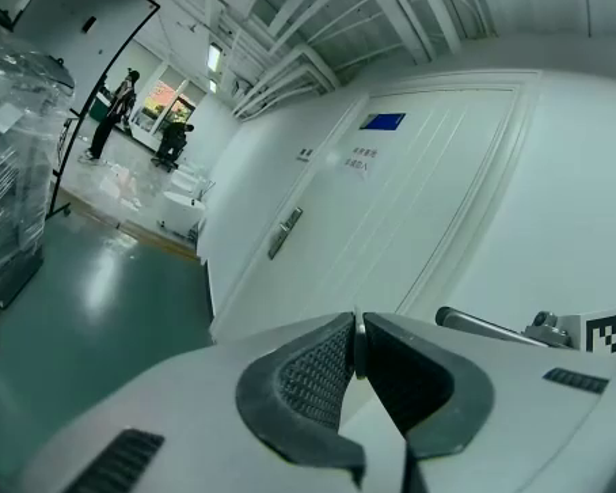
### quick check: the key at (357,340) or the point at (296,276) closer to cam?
The key at (357,340)

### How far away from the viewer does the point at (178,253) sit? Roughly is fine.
~233 cm

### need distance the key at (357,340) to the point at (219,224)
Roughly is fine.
~264 cm

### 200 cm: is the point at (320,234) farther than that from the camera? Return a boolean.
False

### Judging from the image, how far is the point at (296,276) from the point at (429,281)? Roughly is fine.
~62 cm

